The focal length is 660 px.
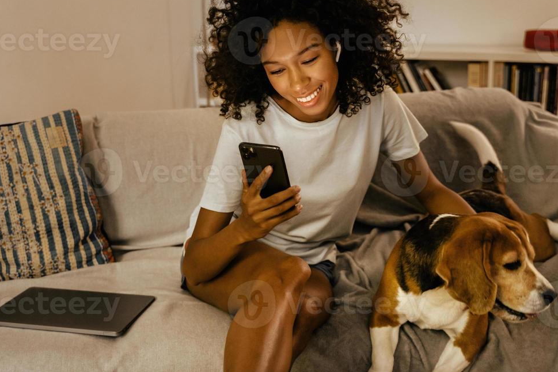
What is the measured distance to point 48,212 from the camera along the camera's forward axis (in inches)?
68.1

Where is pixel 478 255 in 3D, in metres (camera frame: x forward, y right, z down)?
(1.34, 0.41, 0.14)

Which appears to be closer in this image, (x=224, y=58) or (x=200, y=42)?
(x=224, y=58)

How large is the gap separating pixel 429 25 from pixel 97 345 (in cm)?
286

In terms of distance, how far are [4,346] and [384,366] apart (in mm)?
791

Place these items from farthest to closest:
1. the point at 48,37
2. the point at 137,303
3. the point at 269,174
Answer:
1. the point at 48,37
2. the point at 137,303
3. the point at 269,174

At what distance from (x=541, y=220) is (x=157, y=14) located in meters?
2.21

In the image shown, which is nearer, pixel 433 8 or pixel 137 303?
pixel 137 303

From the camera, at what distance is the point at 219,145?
4.82ft

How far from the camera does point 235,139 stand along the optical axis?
1.45 m

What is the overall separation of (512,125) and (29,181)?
1.45m

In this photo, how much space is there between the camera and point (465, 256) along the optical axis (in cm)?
134

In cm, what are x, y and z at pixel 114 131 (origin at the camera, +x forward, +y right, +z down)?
(192, -48, -16)

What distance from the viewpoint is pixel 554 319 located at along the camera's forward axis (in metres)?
1.47

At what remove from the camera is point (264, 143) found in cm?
144

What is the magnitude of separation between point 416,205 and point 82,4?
5.45ft

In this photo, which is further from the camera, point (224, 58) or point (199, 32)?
point (199, 32)

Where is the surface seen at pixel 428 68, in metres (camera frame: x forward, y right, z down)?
(3.46, 0.79, -0.62)

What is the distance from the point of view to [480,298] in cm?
133

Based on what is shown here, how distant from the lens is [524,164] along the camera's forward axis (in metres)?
2.01

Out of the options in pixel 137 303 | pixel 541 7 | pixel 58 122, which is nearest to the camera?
pixel 137 303

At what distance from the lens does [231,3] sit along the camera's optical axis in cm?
151

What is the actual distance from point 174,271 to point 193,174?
0.32 m
